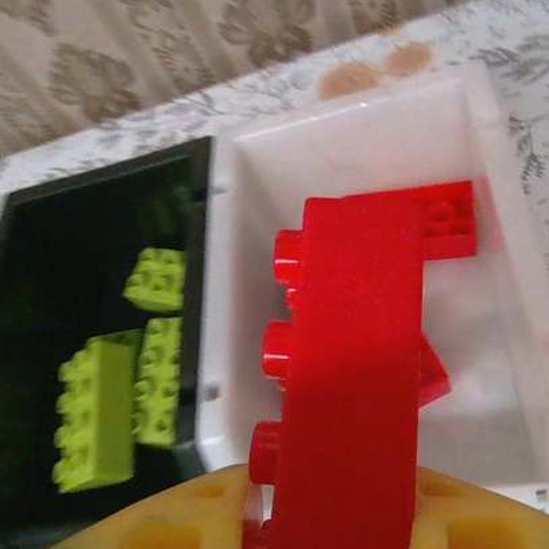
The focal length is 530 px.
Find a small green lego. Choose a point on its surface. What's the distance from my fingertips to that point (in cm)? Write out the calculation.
Where the fingertips would meet: at (323, 494), depth ~ 9.3 cm
Small green lego: at (155, 389), depth ~ 25.7 cm
Ahead = object depth - fingertip depth = 25.7 - 9.3 = 16.4 cm
Right of the fingertips ~ -8.0 cm
Down from the fingertips ~ 1.1 cm
Straight-line distance = sqrt(ahead**2 + right**2 + down**2) = sqrt(16.4**2 + (-8.0)**2 + 1.1**2) = 18.3 cm
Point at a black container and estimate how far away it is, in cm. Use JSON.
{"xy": [72, 239], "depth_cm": 28.8}
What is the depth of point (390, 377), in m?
0.082
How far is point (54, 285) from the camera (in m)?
0.279
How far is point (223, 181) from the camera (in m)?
0.226
